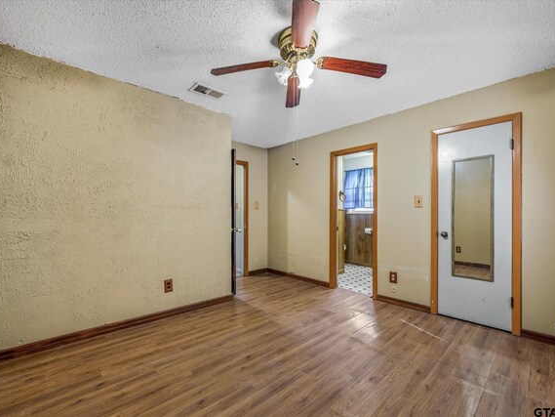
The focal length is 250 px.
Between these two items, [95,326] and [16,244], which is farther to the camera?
[95,326]

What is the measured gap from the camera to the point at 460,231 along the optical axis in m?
2.84

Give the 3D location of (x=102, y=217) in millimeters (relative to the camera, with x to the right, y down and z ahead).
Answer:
(-1669, 85, 2339)

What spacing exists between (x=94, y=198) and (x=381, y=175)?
335 cm

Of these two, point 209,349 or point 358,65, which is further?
point 209,349

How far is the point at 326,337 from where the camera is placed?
239cm

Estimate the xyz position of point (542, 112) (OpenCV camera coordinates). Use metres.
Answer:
(2.41, -0.87, 2.39)

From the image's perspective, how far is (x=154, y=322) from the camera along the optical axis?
104 inches

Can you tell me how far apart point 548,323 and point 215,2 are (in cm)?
370

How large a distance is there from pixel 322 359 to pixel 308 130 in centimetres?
315

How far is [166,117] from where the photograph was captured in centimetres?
280

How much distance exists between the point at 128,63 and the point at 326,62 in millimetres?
1705

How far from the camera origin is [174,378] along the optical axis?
5.74 ft

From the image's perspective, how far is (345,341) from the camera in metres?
2.32

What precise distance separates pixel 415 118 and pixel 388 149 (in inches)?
18.0

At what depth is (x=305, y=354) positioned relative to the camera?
2082mm

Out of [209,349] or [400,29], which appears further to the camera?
[209,349]

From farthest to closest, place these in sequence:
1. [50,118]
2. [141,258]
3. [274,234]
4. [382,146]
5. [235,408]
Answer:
[274,234]
[382,146]
[141,258]
[50,118]
[235,408]

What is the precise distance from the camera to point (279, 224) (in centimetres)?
484

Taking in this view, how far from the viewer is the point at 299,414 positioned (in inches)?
57.6

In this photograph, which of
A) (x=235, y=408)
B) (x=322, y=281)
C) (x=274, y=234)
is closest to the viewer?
(x=235, y=408)

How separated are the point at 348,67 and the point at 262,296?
9.51 ft

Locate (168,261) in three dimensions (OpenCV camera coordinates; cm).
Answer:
(-123, 59, 278)
